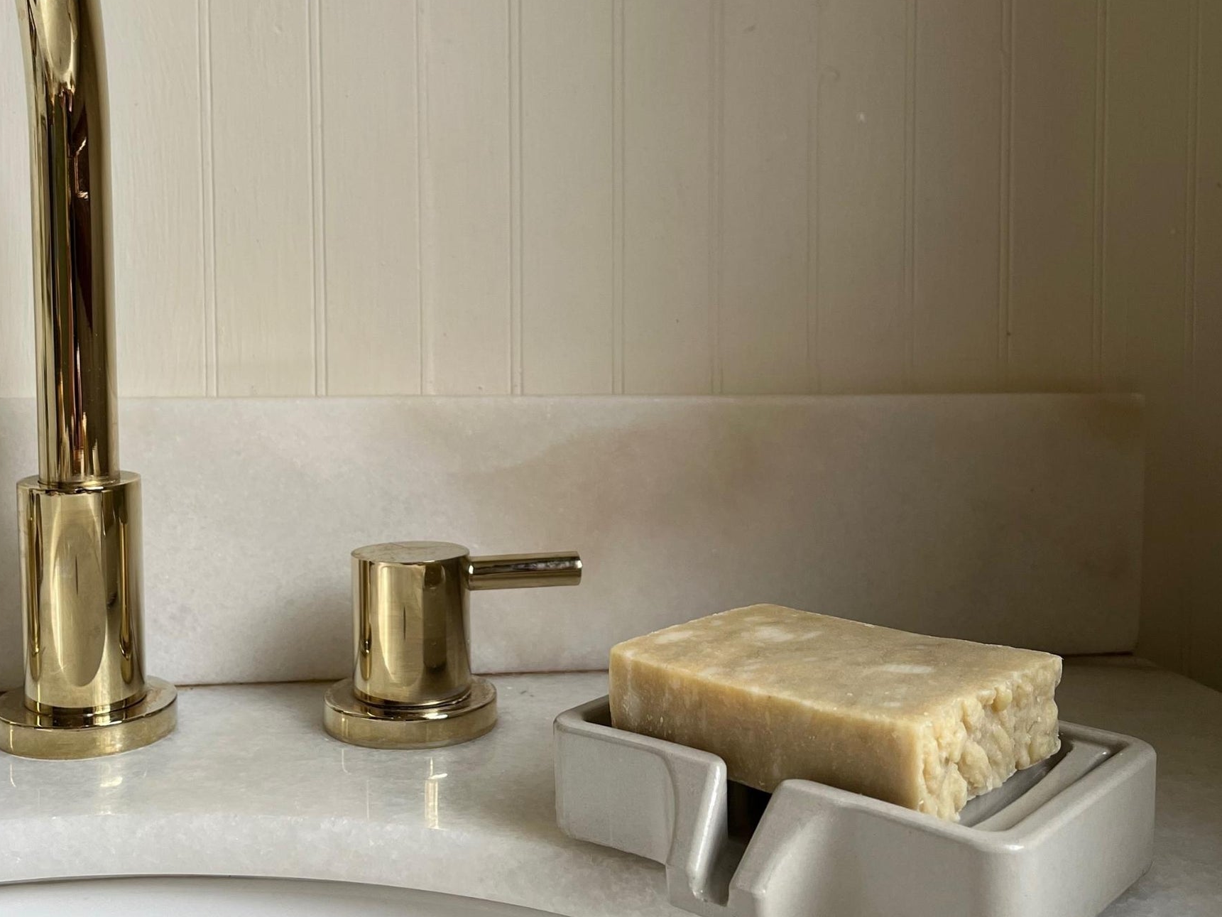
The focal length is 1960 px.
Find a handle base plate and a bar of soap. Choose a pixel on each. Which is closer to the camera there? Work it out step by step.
Handle base plate: at (408, 719), depth ≈ 54.9 cm
Bar of soap: at (842, 705), depth ≈ 43.4 cm
Comparison: 43.4 < 54.9
Closer: bar of soap
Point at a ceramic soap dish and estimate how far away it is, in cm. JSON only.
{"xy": [874, 843], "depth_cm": 41.8}
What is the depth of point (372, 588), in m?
0.55
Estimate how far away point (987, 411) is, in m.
0.63
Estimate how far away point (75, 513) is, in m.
0.54
